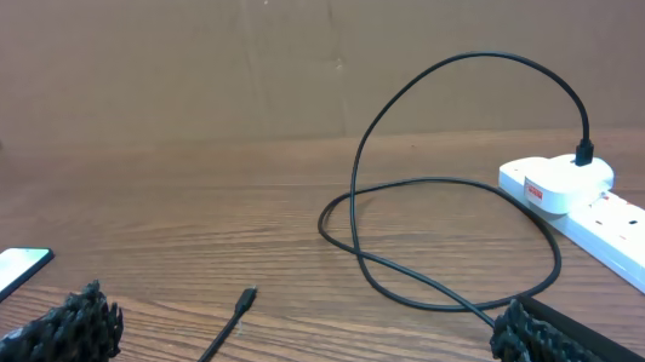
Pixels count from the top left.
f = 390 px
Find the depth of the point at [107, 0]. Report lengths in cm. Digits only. 64.8
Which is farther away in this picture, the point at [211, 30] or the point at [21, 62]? point at [21, 62]
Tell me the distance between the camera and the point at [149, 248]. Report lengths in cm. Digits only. 44.8
